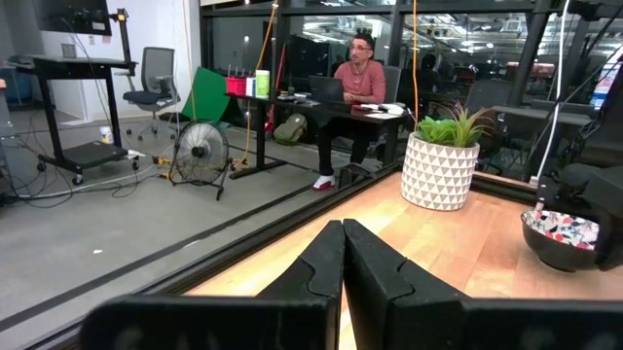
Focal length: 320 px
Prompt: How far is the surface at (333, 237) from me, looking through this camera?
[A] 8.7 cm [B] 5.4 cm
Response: [A] 8.7 cm

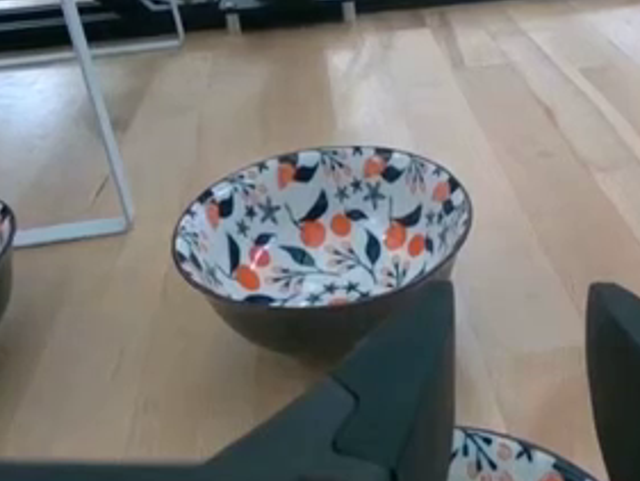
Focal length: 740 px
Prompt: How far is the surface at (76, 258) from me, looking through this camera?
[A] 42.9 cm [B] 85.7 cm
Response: [A] 42.9 cm

